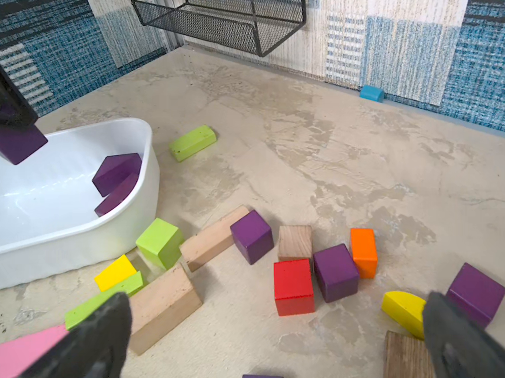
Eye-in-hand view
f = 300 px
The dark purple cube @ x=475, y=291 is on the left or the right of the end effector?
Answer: Looks like right.
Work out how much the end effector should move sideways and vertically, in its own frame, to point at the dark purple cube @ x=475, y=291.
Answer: The gripper should go 14.4 centimetres to the right and 9.9 centimetres down.
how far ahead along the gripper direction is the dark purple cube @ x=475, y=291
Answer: I'd say 8.9 centimetres.
